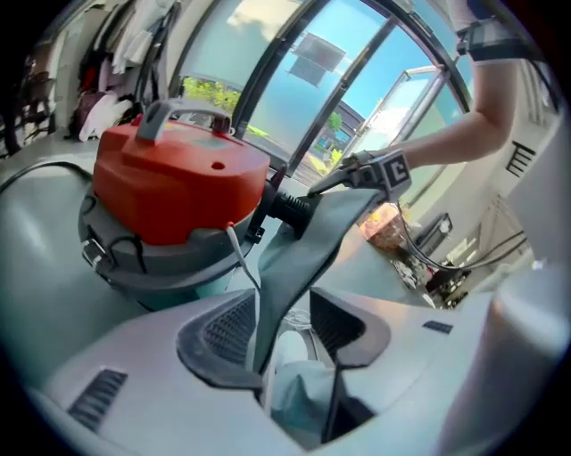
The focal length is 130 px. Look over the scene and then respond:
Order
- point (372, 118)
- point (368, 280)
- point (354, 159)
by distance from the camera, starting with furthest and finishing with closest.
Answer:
1. point (372, 118)
2. point (368, 280)
3. point (354, 159)

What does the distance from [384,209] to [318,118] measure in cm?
128.2

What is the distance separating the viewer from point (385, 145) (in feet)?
4.013

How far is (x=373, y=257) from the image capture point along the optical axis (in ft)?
4.037

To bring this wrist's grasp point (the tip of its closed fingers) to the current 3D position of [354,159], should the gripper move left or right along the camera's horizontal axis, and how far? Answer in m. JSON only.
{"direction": "right", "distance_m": 0.131}

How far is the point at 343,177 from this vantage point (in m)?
0.240

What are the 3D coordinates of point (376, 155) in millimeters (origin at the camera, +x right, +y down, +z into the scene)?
(169, -129, 199)

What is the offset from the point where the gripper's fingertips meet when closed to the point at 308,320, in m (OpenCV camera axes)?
(0.086, 0.292, 0.321)

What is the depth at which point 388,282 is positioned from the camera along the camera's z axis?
1037 mm

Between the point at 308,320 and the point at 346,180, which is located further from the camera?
the point at 308,320

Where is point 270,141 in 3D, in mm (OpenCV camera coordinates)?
(-126, -915, 1300)

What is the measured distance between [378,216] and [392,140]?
0.942 meters

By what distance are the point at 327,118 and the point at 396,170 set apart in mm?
1362

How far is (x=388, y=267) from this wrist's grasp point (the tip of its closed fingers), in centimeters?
172.2

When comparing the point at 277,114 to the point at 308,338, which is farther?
the point at 277,114

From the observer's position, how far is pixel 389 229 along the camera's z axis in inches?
56.03

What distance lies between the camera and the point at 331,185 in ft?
0.817

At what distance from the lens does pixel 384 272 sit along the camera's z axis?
113.1cm

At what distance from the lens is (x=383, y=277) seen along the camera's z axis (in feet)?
3.441

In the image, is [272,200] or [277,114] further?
[277,114]

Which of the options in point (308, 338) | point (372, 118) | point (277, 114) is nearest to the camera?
point (308, 338)

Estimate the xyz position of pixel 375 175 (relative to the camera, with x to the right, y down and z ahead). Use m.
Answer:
(0.157, -0.087, 0.194)

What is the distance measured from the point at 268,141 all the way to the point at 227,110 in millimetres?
591

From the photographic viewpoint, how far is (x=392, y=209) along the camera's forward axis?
1.337m

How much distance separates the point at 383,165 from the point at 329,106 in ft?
4.526

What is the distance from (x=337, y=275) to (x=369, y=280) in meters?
0.392

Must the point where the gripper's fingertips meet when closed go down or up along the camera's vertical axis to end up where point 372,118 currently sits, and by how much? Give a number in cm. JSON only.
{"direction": "up", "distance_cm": 164.6}
